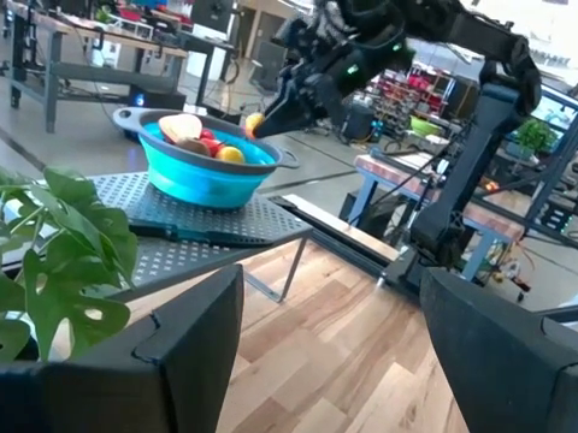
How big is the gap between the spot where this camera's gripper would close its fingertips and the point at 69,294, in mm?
202

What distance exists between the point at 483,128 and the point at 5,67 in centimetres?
500.8

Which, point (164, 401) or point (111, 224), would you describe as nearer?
point (164, 401)

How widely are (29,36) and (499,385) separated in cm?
423.1

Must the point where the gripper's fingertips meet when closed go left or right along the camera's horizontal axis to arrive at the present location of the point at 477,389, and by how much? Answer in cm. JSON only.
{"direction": "right", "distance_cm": 2.6}

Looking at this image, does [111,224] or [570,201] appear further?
[570,201]

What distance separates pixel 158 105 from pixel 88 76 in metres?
0.598

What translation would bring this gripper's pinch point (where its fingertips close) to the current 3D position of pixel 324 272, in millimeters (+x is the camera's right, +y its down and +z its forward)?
(55, 85, 622)

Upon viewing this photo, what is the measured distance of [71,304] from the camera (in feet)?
0.803

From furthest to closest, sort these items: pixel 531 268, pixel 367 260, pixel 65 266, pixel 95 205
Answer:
pixel 531 268, pixel 367 260, pixel 95 205, pixel 65 266

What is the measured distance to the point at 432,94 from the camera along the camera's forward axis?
15.141ft

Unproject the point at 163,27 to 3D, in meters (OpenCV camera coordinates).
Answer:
(-1.206, -1.821, 3.757)

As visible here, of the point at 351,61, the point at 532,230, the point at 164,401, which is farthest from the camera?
the point at 532,230

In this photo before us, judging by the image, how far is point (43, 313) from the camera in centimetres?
22.2

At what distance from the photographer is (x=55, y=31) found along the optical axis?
3.013 meters

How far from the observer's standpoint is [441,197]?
2.266 feet

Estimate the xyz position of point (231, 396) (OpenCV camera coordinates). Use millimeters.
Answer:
(-62, 195, 421)

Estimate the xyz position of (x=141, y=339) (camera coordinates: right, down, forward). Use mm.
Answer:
(-24, 20, 64)

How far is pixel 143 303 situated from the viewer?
50.8 centimetres

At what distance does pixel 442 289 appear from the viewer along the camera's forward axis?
0.091m

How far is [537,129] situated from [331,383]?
238.9 cm

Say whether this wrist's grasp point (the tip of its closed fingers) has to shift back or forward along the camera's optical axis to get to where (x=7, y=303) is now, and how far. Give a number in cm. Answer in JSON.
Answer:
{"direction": "forward", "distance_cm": 10.9}

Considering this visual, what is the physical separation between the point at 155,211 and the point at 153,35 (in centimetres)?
384.3

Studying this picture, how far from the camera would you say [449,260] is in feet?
2.316

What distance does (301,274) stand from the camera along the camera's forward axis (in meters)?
0.695

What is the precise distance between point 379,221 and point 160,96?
7.574 feet

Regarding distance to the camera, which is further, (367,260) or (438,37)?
(367,260)
